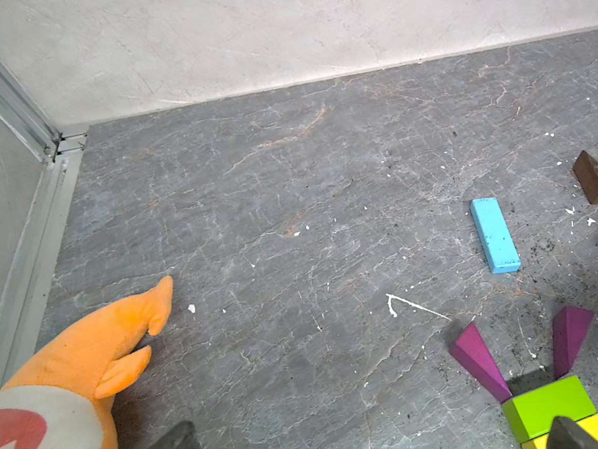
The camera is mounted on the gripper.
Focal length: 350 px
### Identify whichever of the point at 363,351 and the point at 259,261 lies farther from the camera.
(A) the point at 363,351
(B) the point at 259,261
(B) the point at 259,261

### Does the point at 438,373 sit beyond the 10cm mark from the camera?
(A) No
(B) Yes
(B) Yes

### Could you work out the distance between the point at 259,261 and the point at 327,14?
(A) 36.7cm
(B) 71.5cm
(A) 36.7cm

